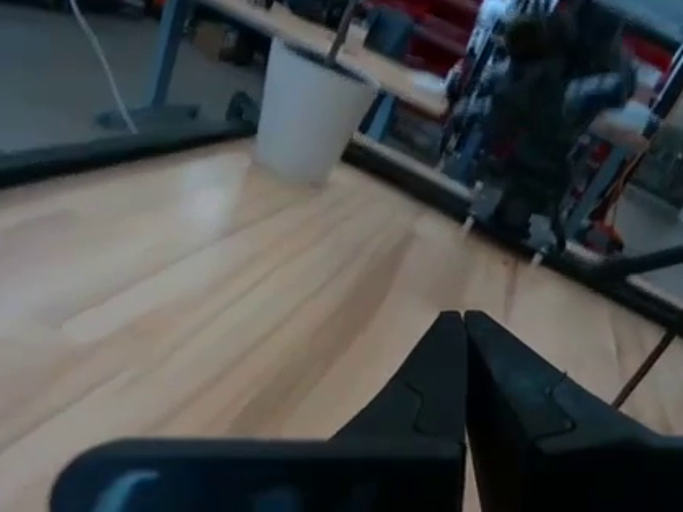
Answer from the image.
what depth is the surface at (x=207, y=23) at
Give it in centimeters. Just the number.
448.6
Checking: how far is the surface at (x=72, y=95) from my camera right now (centimeters)? Just the number.
293.7
So how far away from us is the surface at (x=62, y=13) in this picture (centimeters)? Just the number.
410.3
Which is further into the scene, the surface at (x=96, y=489) or the surface at (x=408, y=338)?
surface at (x=408, y=338)
Depth-wise, how much farther is the surface at (x=300, y=349) than the surface at (x=155, y=382) (centimeters)? Just the number.
6.9
How far would I have to move to get from the surface at (x=207, y=23) to the surface at (x=96, y=489) in a straight line (centimeters)? Just the number.
496.1
What's the length of the vector from the surface at (x=408, y=338) to the surface at (x=62, y=13) (centimeters)? Just the number.
457.9
